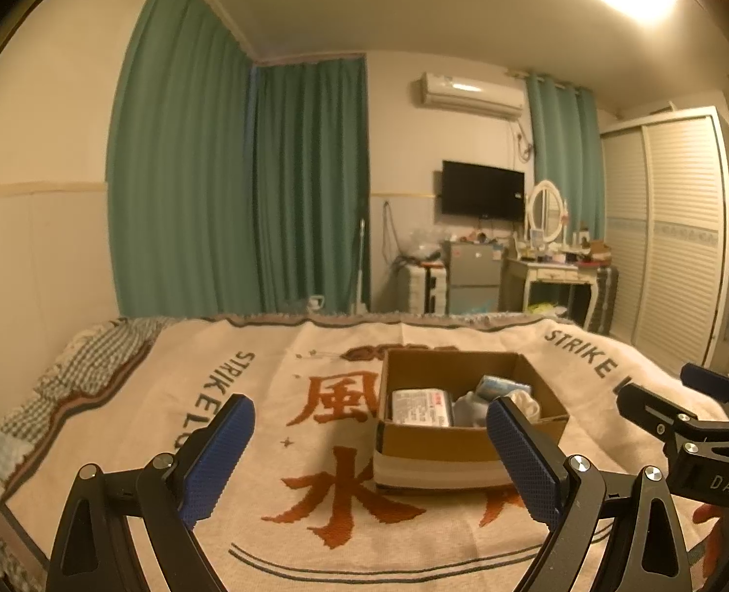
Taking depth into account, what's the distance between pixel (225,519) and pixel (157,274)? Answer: 119 centimetres
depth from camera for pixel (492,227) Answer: 226 centimetres
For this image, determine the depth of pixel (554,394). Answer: 30 centimetres
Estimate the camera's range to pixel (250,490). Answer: 28 centimetres
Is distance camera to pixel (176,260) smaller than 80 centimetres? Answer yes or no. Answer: No
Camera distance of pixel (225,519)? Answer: 22 centimetres
